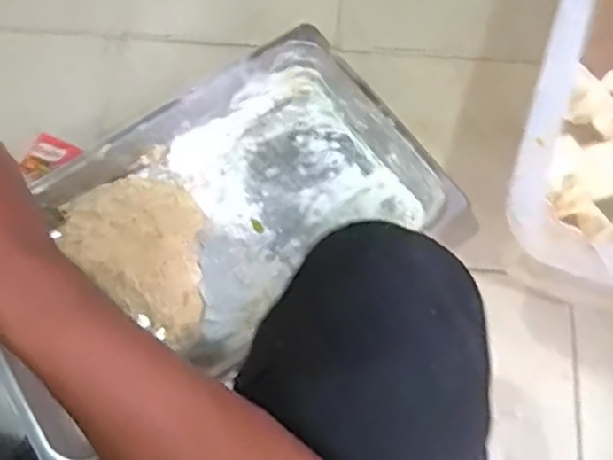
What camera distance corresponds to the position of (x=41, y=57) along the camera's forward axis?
1001 mm

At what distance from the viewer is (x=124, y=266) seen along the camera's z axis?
781mm

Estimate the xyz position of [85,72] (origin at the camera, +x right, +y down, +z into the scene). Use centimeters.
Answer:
(-34.0, -24.3, 101.8)

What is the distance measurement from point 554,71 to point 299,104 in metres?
0.422

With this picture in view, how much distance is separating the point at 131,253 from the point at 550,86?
49.9 centimetres

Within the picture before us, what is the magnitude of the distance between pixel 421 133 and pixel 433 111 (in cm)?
5.0

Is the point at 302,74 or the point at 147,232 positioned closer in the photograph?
the point at 147,232

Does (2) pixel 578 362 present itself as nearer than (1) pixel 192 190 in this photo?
Yes

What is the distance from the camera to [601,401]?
2.458 ft

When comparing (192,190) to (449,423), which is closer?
(449,423)

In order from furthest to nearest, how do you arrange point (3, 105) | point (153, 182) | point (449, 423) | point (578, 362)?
point (3, 105)
point (153, 182)
point (578, 362)
point (449, 423)

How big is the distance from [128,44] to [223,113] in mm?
223

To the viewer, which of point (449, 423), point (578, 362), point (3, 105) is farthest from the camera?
point (3, 105)

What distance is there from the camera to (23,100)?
1.043 meters

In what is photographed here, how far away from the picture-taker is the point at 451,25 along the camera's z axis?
1161mm

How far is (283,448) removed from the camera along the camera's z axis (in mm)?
286

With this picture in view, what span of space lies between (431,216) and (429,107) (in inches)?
6.70

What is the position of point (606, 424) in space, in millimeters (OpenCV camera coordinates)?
(327, 211, 743)

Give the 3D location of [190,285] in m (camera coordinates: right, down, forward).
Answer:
(-0.139, 0.066, 0.804)

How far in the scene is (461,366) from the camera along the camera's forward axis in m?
0.360

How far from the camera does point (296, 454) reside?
0.940 feet

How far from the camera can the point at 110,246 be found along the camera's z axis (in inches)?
31.13
